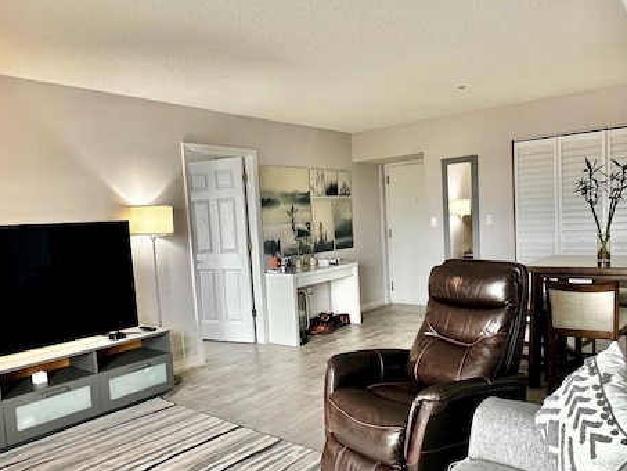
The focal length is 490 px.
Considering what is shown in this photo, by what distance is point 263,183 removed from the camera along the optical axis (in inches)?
212

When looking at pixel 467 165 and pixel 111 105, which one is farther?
pixel 467 165

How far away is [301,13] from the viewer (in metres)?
2.72

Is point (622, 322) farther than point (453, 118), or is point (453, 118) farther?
point (453, 118)

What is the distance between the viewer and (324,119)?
5.66 meters

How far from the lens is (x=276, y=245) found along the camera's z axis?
18.1 ft

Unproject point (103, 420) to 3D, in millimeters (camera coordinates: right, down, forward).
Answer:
(-1429, 1261, 3346)

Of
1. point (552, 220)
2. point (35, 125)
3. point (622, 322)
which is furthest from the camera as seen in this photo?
point (552, 220)

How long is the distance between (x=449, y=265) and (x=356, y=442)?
111cm

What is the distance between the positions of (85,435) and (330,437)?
5.79ft

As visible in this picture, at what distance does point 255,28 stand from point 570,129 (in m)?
3.62

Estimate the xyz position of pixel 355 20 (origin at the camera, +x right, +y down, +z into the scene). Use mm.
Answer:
(236, -1198, 2838)

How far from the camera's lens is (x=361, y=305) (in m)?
6.62

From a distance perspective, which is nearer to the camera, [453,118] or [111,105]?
[111,105]

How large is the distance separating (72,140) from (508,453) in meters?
3.58

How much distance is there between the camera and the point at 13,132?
348 cm

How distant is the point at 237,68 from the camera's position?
361 centimetres

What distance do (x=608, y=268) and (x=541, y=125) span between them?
2633 millimetres

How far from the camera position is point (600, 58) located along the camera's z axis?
3797 millimetres

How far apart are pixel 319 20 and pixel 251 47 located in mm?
583

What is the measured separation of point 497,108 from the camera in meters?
5.46

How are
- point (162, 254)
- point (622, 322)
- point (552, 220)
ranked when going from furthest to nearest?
point (552, 220)
point (162, 254)
point (622, 322)

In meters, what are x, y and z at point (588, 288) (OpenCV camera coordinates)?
(1.64, 0.32, 2.88)
